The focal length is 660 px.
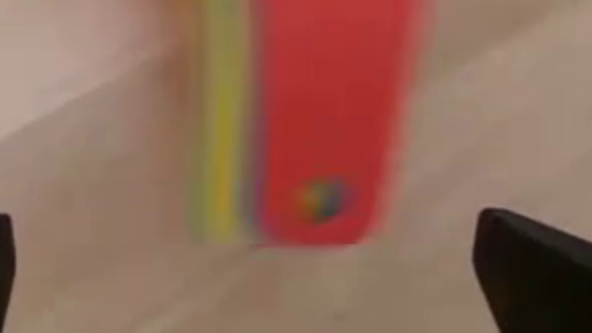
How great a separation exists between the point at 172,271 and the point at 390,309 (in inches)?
2.71

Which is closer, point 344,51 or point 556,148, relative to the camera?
point 344,51

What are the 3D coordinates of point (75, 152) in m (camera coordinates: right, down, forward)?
(-0.064, -0.004, 0.182)

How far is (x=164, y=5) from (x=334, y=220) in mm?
89

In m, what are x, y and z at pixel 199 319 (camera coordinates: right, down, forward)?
(-0.029, 0.045, 0.192)

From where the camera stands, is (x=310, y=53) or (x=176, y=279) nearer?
(x=310, y=53)

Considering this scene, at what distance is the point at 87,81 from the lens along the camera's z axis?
0.184 metres

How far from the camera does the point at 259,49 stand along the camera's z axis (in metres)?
0.131

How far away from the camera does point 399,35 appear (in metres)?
0.143

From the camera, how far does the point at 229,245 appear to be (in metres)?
0.196

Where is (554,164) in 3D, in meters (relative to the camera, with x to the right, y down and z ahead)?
(0.083, -0.001, 0.231)

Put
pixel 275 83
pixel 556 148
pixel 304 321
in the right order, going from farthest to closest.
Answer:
pixel 556 148 → pixel 304 321 → pixel 275 83

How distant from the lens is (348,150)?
0.142m

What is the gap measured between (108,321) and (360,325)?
3.00 inches

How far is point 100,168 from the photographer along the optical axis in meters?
0.184

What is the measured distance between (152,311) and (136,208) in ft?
0.099

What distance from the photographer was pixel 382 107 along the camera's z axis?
0.145 meters

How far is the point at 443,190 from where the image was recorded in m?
0.218

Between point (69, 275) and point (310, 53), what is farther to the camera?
point (69, 275)

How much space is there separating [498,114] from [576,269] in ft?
0.461

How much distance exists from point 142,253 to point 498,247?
0.360 feet

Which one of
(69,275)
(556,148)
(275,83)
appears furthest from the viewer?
(556,148)

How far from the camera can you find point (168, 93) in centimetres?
19.1
